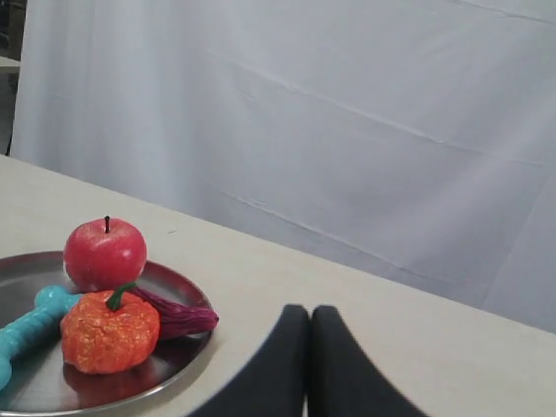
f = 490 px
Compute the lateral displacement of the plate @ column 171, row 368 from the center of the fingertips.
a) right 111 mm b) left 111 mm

b

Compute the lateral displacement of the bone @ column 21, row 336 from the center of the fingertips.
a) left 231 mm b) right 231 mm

a

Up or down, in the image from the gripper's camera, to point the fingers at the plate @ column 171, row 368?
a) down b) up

a

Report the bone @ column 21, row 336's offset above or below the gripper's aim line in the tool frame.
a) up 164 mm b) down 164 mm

b

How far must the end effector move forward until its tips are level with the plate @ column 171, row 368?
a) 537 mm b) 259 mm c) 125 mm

b

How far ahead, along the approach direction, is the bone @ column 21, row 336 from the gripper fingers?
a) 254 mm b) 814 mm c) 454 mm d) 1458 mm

a

